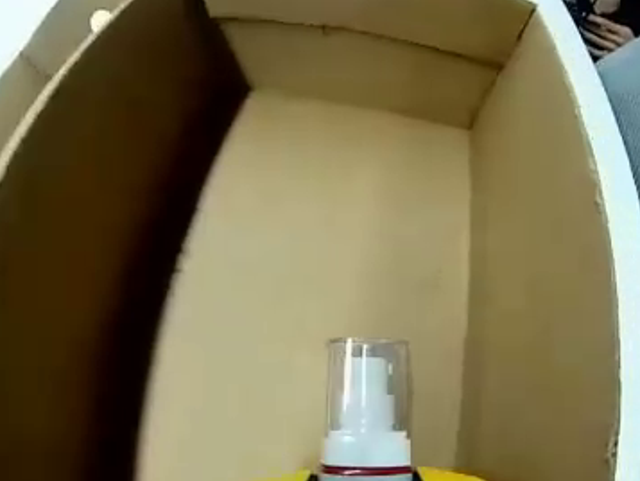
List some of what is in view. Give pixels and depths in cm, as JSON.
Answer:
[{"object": "open brown cardboard shoe box", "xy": [318, 237], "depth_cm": 16.5}]

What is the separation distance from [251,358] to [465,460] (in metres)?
0.092

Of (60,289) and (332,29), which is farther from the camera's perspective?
(332,29)

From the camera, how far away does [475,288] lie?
15.2cm

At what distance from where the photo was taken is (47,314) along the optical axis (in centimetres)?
9.4

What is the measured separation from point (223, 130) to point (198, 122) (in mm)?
15

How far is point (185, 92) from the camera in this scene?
0.160 metres

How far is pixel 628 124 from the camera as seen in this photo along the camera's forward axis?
0.244m

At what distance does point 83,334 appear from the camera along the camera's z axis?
0.111 m

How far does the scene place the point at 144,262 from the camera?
148 millimetres

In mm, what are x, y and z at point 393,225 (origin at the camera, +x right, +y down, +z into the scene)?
(33, -7, 171)

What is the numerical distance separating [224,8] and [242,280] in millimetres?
128

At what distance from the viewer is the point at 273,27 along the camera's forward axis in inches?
6.39

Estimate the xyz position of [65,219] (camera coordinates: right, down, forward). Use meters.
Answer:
(-0.081, -0.010, 0.101)

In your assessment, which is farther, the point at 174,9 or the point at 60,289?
the point at 174,9

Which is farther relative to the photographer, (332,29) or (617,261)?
(332,29)

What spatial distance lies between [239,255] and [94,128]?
81mm

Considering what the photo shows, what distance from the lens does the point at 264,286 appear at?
0.504 feet
